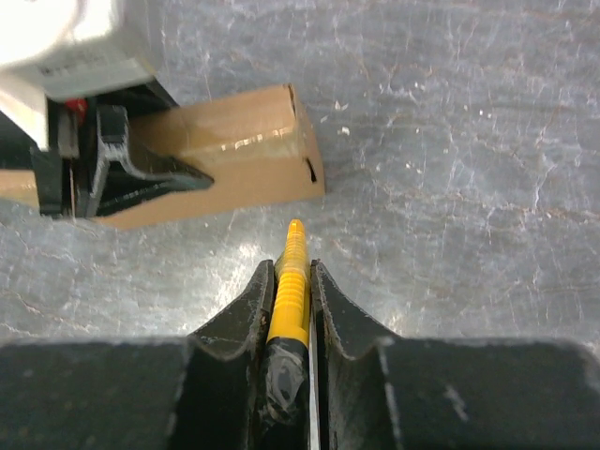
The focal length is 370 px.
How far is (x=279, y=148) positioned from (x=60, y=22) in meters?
0.14

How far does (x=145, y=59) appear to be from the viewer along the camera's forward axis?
108mm

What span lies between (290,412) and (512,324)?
27.8 centimetres

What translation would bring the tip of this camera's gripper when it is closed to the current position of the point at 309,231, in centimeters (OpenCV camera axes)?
(1.2, -1.3, 17.9)

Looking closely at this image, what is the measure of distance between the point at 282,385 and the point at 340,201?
0.837ft

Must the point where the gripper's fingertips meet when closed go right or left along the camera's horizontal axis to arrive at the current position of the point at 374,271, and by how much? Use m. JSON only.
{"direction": "right", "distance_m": 0.068}

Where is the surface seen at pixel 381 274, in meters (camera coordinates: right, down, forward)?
(0.071, 0.042, 0.314)

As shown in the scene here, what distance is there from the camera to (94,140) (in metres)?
0.16

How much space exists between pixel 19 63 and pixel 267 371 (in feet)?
0.34

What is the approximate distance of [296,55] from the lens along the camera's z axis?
13.76 inches

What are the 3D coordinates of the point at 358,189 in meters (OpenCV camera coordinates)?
(0.053, -0.032, 0.325)

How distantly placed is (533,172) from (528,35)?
0.400 ft

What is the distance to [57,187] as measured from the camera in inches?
6.66

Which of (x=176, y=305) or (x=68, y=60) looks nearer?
(x=68, y=60)

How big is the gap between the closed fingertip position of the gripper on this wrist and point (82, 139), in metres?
0.11

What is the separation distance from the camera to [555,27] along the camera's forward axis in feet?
1.02

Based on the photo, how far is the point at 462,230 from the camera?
307 mm

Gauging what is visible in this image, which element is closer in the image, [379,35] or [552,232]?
[552,232]

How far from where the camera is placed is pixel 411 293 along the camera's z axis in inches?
12.13

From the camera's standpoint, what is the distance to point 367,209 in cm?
32.2

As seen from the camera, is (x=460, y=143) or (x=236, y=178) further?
(x=460, y=143)

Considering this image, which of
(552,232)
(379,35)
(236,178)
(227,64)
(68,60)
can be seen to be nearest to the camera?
(68,60)

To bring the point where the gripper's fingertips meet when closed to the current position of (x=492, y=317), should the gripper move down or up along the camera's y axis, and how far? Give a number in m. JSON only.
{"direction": "down", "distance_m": 0.056}

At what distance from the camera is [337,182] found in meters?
0.33

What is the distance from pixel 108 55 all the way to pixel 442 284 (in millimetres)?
284

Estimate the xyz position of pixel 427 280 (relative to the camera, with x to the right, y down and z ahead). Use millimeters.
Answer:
(109, 46, 307)

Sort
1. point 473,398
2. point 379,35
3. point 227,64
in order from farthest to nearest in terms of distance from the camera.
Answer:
point 227,64 → point 379,35 → point 473,398
